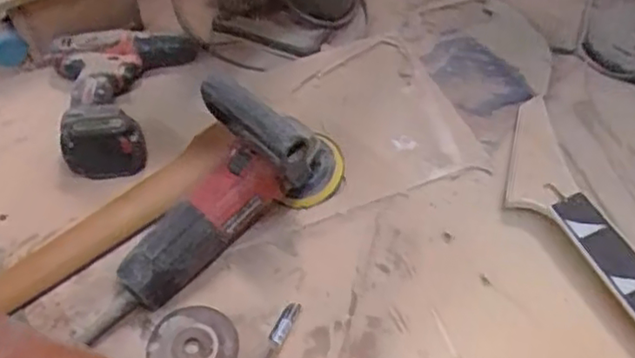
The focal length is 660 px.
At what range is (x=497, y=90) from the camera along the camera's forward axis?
83.5 cm

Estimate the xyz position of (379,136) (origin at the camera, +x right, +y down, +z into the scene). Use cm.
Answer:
(7.5, -5.1, 79.7)

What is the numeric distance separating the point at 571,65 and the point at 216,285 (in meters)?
0.525

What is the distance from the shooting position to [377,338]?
0.650 meters

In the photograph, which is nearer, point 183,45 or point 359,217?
point 359,217

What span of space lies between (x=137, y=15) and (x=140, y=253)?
1.264ft

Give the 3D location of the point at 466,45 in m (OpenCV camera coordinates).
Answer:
(0.194, -0.173, 0.867)

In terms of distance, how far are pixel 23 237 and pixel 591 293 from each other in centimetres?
59.9

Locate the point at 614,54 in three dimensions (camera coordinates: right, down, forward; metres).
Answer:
(0.374, -0.156, 0.844)

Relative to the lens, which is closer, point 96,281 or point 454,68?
point 96,281

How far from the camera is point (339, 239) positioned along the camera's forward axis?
0.721 m

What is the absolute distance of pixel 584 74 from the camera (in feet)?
2.761

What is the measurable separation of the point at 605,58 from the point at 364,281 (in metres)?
0.441

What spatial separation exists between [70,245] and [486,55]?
55.2 centimetres

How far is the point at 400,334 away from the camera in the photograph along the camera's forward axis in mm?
651

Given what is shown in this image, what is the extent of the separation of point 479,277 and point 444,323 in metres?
0.064

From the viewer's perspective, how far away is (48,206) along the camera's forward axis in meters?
0.746

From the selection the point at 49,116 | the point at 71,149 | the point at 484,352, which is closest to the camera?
the point at 484,352

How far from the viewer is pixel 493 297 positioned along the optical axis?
2.202 feet

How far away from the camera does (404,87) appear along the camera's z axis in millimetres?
852

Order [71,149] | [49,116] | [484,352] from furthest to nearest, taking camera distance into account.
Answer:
[49,116] > [71,149] > [484,352]

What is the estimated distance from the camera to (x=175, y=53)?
0.841 m
